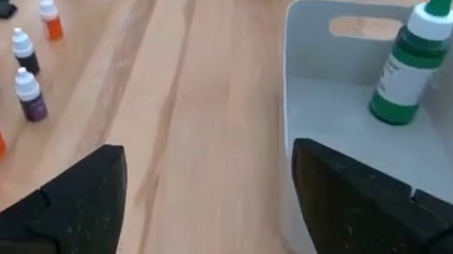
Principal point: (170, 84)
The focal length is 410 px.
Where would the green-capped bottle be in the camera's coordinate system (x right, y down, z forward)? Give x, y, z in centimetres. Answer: 17.3, -1.5, 28.8
